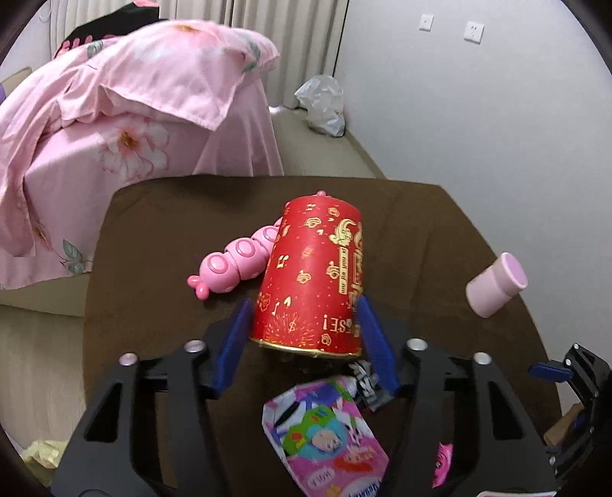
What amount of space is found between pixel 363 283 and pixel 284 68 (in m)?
1.943

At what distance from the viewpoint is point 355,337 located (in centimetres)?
10.6

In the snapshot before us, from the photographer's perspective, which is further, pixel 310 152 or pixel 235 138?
pixel 310 152

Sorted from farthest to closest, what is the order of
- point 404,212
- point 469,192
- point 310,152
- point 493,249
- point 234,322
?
point 310,152 > point 469,192 > point 493,249 > point 404,212 > point 234,322

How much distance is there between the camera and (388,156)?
45.06 inches

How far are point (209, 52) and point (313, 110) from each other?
1444 mm

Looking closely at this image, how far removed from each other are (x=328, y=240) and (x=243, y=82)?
0.843ft

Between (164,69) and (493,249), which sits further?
(493,249)

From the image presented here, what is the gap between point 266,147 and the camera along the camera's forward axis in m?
0.333

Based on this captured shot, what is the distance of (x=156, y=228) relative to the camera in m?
0.185

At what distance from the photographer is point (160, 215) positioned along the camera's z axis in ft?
0.638

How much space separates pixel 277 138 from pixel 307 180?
1287mm

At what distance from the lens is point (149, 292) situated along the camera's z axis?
0.148 meters

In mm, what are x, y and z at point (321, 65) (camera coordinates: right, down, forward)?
(150, -1476, 1523)

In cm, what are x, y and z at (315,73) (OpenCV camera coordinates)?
(10.5, -140.3, 156.2)

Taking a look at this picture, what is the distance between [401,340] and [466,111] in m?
0.923

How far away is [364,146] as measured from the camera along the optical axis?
53.02 inches

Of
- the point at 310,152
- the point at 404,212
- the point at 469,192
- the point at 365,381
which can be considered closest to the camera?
the point at 365,381

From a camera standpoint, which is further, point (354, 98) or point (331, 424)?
point (354, 98)

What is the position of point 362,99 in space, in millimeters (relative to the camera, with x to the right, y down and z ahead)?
(381, -935, 1275)

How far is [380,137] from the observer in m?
1.174

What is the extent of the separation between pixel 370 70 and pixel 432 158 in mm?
774

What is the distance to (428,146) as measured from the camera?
84.4 centimetres
